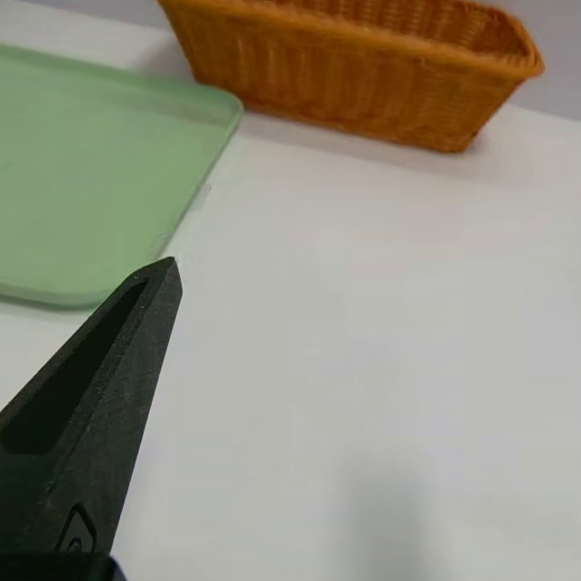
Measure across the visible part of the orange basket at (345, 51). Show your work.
True size ~ 25.1 cm
Opposite edges: (165, 12), (514, 89)
Apparent size = sqrt((514 - 165)**2 + (89 - 12)**2) = 357 px
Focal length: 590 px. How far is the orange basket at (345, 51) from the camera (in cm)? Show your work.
Depth = focal length * true size / apparent size = 590 * 25.1 / 357 = 41.5 cm
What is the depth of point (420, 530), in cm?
21.2
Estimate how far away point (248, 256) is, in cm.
32.1
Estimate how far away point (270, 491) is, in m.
0.21
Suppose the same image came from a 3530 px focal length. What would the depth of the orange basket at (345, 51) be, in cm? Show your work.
Depth = focal length * true size / apparent size = 3530 * 25.1 / 357 = 248.2 cm
